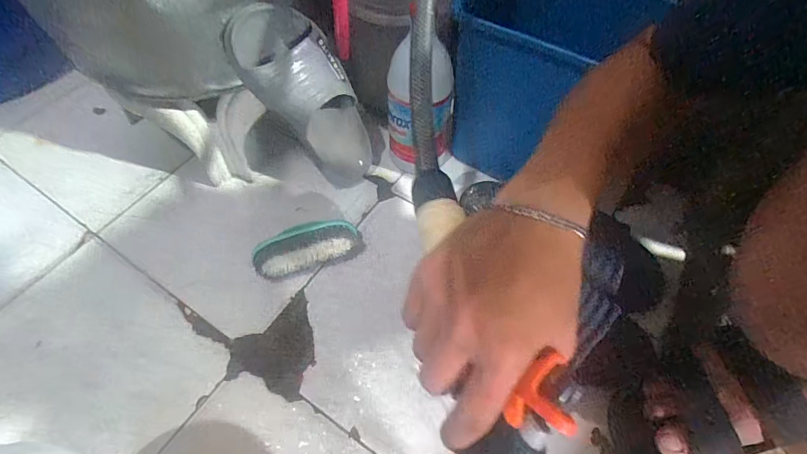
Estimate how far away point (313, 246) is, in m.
0.556
